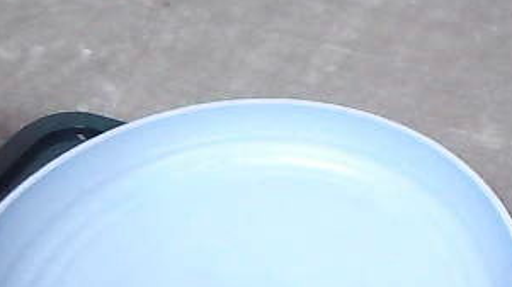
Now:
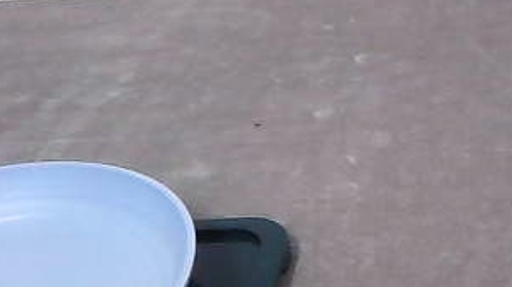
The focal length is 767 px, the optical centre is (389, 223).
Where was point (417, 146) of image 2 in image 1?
out of view
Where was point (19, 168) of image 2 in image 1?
[319, 109]
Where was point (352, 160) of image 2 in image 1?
out of view
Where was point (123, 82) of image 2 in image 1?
out of view
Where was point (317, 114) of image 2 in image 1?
out of view
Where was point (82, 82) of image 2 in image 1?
out of view
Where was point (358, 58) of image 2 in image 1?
out of view
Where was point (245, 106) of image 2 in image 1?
out of view
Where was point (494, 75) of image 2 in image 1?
out of view
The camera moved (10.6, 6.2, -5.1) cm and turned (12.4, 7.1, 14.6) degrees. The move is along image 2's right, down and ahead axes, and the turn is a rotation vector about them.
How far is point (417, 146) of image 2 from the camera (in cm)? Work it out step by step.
Same point in image 1: out of view, so can't triangulate
Depth by eye ≈ 42.1 cm
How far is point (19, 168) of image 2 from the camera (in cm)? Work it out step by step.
Same point in image 1: (319, 109)
Lens distortion: small
With the camera's turn undone = (319, 109) rotated by (-12.4, -7.1, -14.6) degrees = (217, 308)
Shift in x = 217 − 19 = 198 px
Pixels from centre = 217 − 389 = -172 px
Depth = (focal length × move right − pixels from centre × move ahead) / shift = (767 × 10.6 − (-172) × (-5.1)) / 198 = (8130.2 − 877.2) / 198 = 7253 / 198 = 36.6 cm
